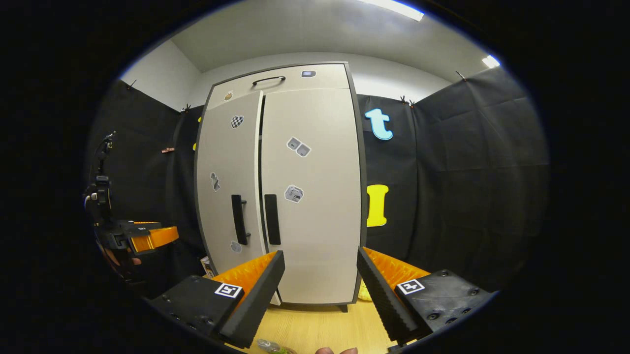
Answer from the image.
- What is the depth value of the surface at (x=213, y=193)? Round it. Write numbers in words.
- Thirty-eight centimetres
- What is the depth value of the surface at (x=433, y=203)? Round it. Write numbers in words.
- Eighty-five centimetres
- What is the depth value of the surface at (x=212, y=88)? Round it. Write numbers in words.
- Forty-three centimetres
